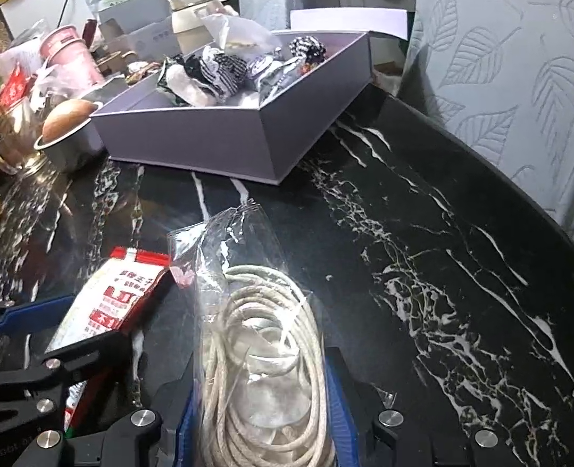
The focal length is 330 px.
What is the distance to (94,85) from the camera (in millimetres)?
472

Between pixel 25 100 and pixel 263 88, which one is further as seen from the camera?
pixel 25 100

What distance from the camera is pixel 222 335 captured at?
10.7 cm

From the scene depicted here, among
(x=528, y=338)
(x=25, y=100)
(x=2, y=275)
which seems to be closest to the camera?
(x=528, y=338)

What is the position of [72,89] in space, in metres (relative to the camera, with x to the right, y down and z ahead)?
(-0.361, -0.262, 0.439)

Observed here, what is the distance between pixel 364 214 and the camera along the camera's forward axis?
19.6 centimetres

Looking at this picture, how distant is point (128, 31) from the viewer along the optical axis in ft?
1.966

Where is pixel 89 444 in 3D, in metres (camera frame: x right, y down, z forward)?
(-0.050, 0.052, 0.059)

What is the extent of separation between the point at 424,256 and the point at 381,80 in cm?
196.2

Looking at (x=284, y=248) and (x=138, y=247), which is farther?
(x=138, y=247)

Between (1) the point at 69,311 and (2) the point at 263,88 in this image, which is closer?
(1) the point at 69,311

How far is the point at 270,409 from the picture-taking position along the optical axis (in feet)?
0.305

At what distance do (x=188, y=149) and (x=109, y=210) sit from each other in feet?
0.286

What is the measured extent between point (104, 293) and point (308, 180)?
0.153 m

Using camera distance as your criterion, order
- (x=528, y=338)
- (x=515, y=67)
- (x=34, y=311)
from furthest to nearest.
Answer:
1. (x=515, y=67)
2. (x=34, y=311)
3. (x=528, y=338)

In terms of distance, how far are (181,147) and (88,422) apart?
8.24 inches

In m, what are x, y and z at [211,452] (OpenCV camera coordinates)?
(-0.023, 0.066, 0.082)

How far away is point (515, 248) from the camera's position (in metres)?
0.158

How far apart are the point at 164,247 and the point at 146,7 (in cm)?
74.1

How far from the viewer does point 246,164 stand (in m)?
0.230

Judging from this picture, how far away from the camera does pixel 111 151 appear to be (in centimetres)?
31.5

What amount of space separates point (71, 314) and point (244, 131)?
15.9 cm

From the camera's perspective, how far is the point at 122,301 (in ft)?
0.546
